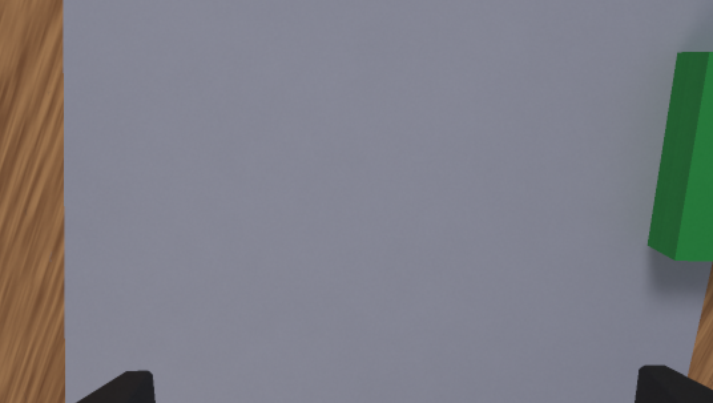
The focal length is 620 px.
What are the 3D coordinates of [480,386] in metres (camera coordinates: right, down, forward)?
(0.048, 0.072, 0.241)

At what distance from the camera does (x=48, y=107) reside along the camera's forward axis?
0.208 m

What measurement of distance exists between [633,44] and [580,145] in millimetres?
39

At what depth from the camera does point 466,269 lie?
0.229 m

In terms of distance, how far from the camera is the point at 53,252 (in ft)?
0.718

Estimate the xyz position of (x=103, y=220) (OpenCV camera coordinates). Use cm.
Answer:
(-8.7, 0.6, 21.5)

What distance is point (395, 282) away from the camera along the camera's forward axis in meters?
0.229

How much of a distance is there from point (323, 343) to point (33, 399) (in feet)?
0.356

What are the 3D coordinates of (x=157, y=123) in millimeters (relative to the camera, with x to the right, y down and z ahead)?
(-67, -26, 209)

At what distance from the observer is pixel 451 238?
22.6 centimetres

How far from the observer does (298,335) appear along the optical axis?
230 millimetres

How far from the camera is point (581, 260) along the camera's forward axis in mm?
232

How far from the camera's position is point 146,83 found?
206 mm

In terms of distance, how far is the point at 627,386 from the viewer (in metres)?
0.246
